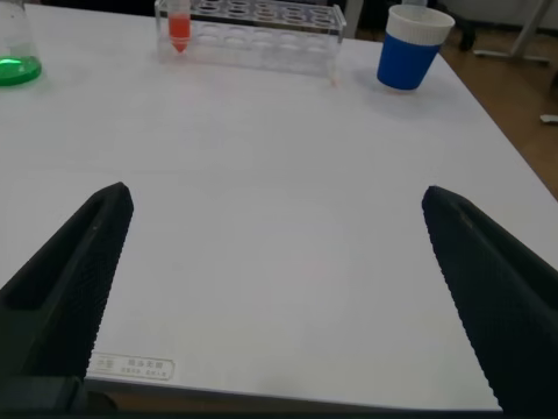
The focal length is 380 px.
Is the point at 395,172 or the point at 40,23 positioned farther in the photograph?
the point at 40,23

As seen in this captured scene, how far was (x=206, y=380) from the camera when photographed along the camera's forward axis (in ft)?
0.70

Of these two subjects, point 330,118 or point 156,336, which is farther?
point 330,118

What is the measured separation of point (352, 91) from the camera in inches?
19.91

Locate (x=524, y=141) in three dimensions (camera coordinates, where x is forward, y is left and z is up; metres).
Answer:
(1.988, -1.230, 0.341)

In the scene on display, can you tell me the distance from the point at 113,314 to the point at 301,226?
159mm

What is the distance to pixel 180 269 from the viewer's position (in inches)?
10.48

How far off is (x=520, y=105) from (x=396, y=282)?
2.48m

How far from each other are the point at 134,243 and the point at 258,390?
139mm

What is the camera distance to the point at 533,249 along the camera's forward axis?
33.8 cm

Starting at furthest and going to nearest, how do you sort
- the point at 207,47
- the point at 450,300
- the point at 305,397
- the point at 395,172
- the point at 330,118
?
the point at 207,47 > the point at 330,118 > the point at 395,172 > the point at 450,300 > the point at 305,397

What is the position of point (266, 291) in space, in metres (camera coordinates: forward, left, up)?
(0.265, 0.009, -0.057)

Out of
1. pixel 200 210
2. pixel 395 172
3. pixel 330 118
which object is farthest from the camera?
pixel 330 118

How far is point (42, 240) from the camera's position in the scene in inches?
10.45

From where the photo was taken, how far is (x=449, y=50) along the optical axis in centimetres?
282.5

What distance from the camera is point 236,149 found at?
38.0 cm

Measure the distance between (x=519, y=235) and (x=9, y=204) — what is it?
43.2 centimetres

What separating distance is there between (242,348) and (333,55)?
41.9 centimetres

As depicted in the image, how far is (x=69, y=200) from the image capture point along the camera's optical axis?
297 mm

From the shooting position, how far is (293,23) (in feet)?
1.62

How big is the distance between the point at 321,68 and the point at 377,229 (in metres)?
0.29

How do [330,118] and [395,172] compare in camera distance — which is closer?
[395,172]

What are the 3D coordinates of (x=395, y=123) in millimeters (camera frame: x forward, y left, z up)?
(459, -137, 101)
